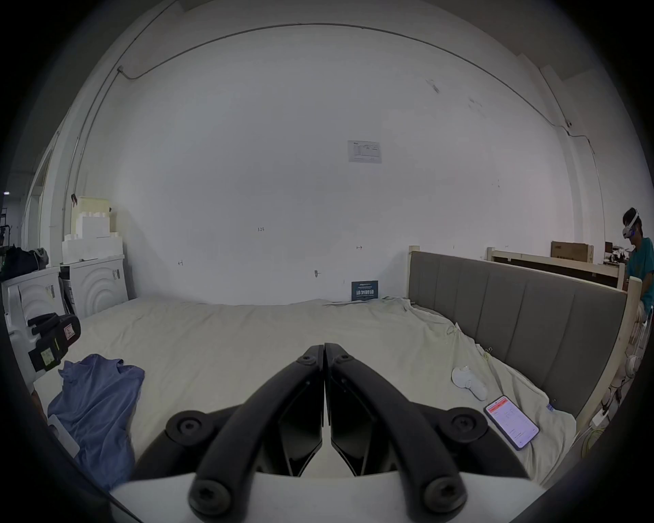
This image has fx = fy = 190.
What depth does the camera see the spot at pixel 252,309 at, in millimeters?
1014 mm
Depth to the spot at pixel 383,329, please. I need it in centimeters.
73.7 cm
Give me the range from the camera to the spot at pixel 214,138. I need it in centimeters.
103.4 cm
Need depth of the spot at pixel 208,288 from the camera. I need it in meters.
1.153 m
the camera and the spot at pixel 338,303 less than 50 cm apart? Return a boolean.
False
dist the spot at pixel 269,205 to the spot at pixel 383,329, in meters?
0.935 m
